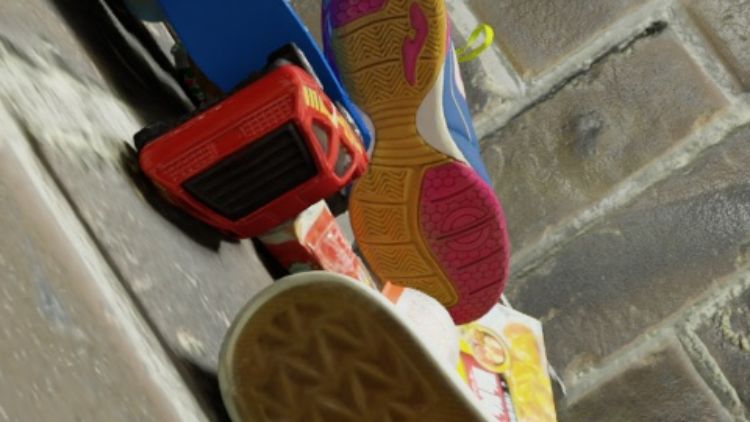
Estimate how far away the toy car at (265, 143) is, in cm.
65.4
